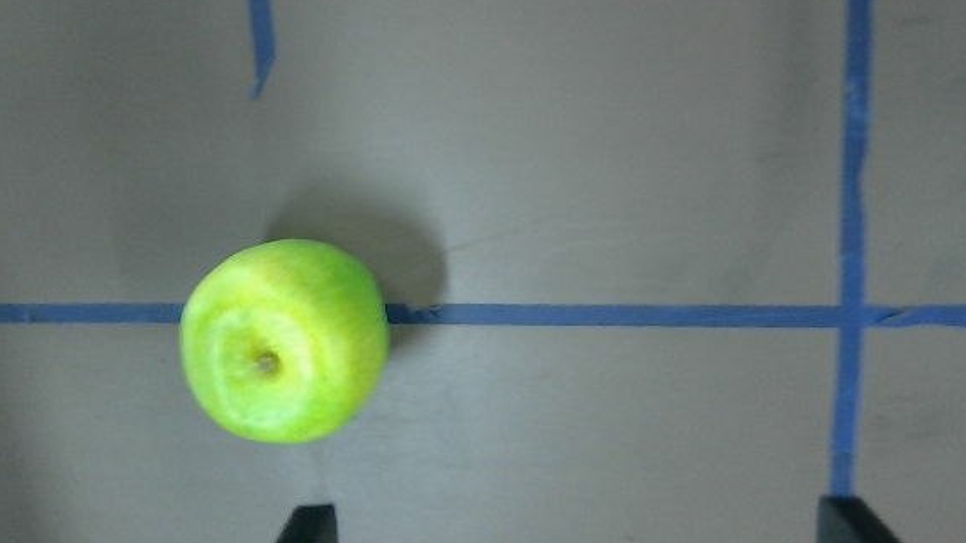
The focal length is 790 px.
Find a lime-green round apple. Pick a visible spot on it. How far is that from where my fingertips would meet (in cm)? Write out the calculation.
Where the fingertips would meet: at (572, 520), depth ~ 16.0 cm
Lime-green round apple: at (282, 330), depth ~ 29.9 cm
Forward = object depth - fingertip depth = 29.9 - 16.0 = 13.9 cm
Right of the fingertips ~ -10.0 cm
Down from the fingertips ~ -2.2 cm
Total distance = sqrt(forward**2 + right**2 + down**2) = sqrt(13.9**2 + (-10.0)**2 + (-2.2)**2) = 17.3 cm
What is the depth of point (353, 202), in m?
0.35
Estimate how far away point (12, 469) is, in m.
0.41
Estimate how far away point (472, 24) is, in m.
0.32
